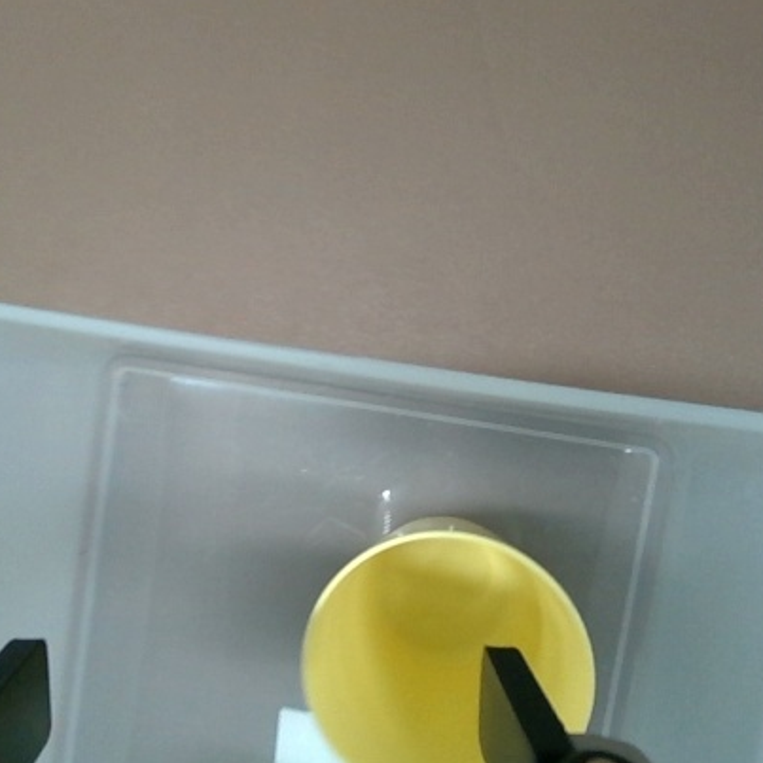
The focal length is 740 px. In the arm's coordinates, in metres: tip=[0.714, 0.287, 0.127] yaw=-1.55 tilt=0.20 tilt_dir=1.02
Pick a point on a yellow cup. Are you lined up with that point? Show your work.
Yellow cup: pixel (402, 627)
Spot straight below the gripper: (299, 638)
Offset right in the picture ~ 0.024 m
Offset up in the picture ~ -0.018 m
Picture right, in the arm's axes = (cos(yaw), sin(yaw)) = (cos(-1.55), sin(-1.55)) = (0.021, -1.000)
Picture up, in the arm's axes = (-sin(yaw), cos(yaw)) = (1.000, 0.021)
Move = offset right * picture right + offset up * picture up = 0.024 * (0.021, -1.000) + (-0.018) * (1.000, 0.021) = (-0.017, -0.024) m
Goal = tip + move = (0.714, 0.287) + (-0.017, -0.024) = (0.697, 0.263) m
Distance to move = sqrt((-0.017)**2 + (-0.024)**2) = 0.029 m
Lined up (within 0.02 m)? 0.029 >= 0.02, so no
